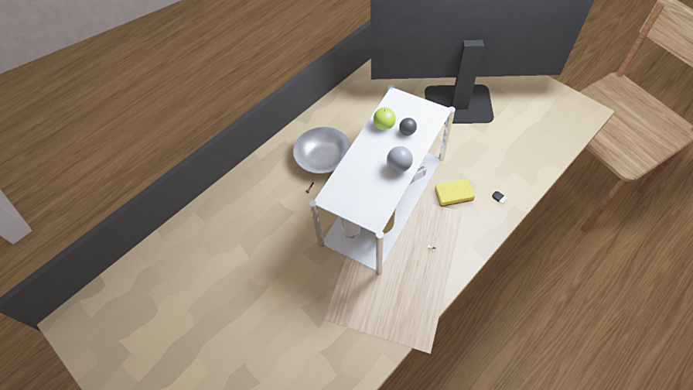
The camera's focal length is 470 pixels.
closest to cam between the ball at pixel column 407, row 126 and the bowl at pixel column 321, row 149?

ball

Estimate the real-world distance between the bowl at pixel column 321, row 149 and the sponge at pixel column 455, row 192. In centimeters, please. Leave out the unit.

45

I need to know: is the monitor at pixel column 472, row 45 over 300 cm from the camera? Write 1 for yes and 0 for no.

0

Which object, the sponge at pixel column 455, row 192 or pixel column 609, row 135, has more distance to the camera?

pixel column 609, row 135

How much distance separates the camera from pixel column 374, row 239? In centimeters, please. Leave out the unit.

136

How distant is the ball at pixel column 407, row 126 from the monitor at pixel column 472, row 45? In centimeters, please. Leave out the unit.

35

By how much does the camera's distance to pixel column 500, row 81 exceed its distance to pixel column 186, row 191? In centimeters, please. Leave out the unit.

25

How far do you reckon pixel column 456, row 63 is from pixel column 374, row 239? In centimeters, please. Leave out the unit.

60

